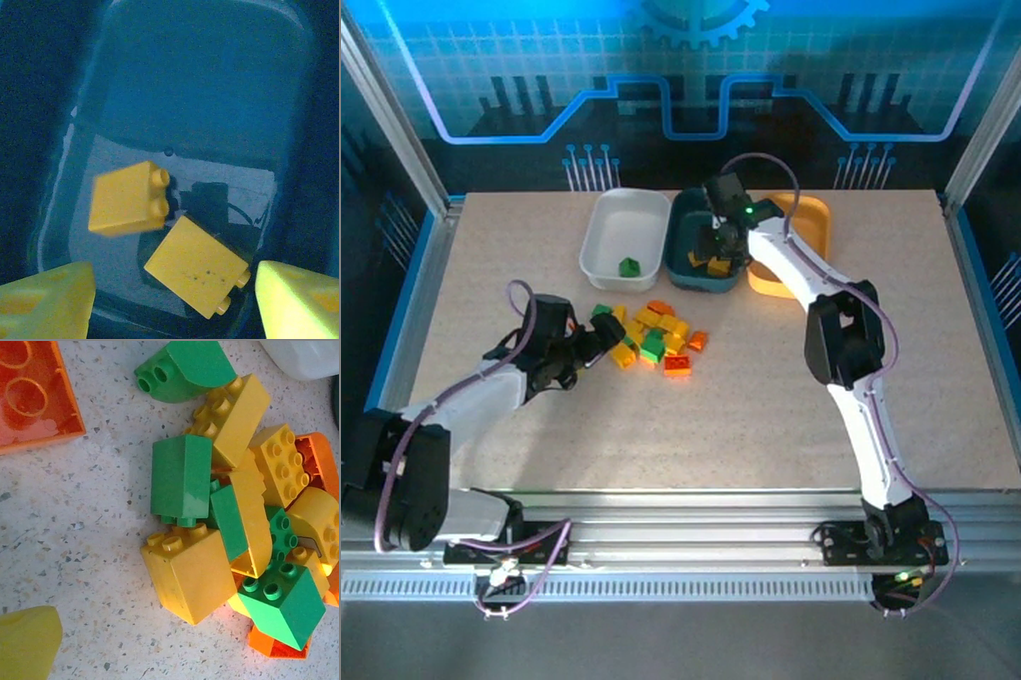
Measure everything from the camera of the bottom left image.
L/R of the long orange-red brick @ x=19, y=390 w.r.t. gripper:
left
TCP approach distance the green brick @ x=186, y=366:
7.4 cm
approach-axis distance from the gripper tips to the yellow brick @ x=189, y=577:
4.0 cm
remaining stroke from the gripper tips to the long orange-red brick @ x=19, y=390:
4.2 cm
